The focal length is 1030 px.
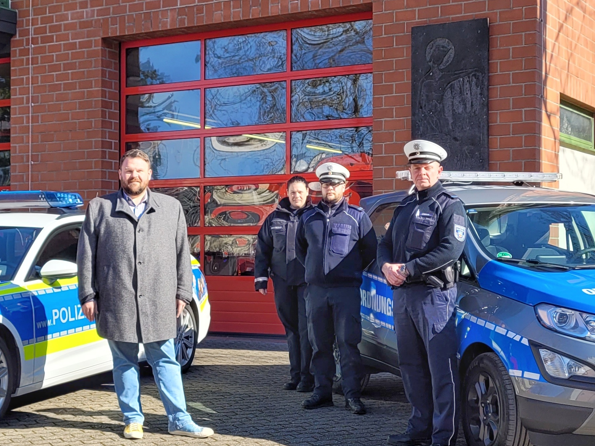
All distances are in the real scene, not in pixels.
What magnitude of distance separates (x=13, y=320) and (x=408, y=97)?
21.1ft

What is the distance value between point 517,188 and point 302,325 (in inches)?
89.8

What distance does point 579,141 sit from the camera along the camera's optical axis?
1347 cm

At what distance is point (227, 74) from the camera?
13.7 meters

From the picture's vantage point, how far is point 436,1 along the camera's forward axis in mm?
12128

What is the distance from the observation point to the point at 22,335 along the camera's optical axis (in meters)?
7.13

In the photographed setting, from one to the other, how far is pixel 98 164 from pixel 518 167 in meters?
5.69

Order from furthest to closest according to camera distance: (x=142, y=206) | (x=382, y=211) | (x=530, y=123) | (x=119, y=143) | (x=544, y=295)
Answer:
(x=119, y=143) > (x=530, y=123) > (x=382, y=211) > (x=142, y=206) > (x=544, y=295)

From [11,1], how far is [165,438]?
9.77 m

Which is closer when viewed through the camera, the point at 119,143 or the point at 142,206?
the point at 142,206

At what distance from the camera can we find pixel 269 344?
12.5 metres

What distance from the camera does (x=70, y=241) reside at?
27.2 ft

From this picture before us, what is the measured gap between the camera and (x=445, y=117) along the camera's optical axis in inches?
469

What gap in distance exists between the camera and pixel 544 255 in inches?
257

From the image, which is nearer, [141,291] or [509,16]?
[141,291]

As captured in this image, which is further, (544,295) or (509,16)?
(509,16)

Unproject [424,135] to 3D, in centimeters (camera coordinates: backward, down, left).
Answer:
(-1203, -101, -145)

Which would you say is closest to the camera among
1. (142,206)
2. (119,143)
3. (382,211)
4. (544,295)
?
(544,295)

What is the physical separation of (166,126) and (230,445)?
26.8 ft

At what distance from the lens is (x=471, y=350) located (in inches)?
247

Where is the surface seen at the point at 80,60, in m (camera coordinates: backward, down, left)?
(-14.16, -2.25, 3.01)

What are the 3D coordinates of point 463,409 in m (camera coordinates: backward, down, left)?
(-6.29, 1.12, -0.99)

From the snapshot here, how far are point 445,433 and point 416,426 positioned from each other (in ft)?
1.24
